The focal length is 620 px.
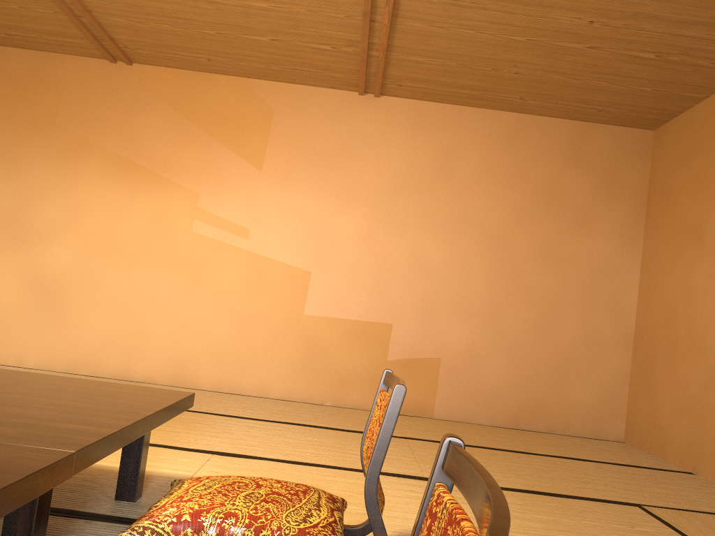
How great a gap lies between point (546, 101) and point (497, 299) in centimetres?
155

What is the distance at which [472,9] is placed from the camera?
3481 mm

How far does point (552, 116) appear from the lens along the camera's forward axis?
4959mm

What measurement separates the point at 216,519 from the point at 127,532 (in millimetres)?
210

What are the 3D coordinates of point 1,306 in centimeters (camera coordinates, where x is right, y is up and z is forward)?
(-278, -20, 482)

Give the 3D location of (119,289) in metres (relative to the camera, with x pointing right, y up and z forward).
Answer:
(-1.86, -0.08, 4.85)

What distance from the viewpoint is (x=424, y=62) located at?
426cm

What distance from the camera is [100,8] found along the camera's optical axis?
13.3ft

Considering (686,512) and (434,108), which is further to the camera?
(434,108)

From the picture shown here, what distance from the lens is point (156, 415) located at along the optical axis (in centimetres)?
180

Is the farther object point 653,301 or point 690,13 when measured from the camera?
point 653,301

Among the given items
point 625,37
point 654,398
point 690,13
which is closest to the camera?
point 690,13

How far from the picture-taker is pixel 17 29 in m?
4.58

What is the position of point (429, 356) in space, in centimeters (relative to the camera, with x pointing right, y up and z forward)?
(56, -60, 486)

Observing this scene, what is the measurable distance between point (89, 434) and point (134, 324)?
3595 millimetres

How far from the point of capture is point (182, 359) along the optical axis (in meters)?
4.82

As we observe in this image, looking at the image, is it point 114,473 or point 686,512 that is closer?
point 114,473

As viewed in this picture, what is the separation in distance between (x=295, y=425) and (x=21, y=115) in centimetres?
336

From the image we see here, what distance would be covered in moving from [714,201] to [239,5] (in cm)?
326

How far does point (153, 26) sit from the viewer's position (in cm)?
423

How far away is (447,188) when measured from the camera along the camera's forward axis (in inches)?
194

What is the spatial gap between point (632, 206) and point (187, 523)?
4476 millimetres

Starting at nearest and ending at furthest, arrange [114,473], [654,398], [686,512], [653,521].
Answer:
[114,473] → [653,521] → [686,512] → [654,398]
